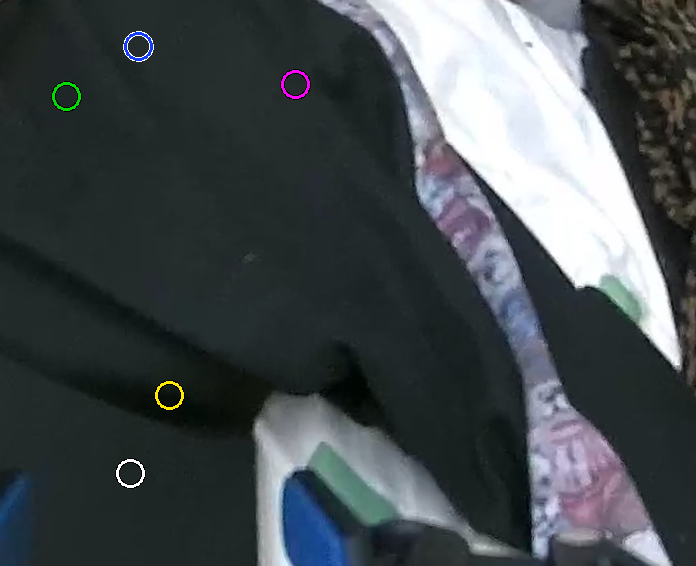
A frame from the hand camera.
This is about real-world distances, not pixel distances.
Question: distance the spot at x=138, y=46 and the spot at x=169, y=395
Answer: approximately 14.7 centimetres

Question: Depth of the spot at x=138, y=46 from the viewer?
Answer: approximately 30.6 centimetres

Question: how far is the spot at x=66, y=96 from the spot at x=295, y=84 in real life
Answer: approximately 9.9 centimetres

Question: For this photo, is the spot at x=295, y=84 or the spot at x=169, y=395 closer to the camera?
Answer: the spot at x=169, y=395

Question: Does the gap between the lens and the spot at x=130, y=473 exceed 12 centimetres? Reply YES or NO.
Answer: YES

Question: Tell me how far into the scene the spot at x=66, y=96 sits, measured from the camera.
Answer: approximately 28.1 centimetres

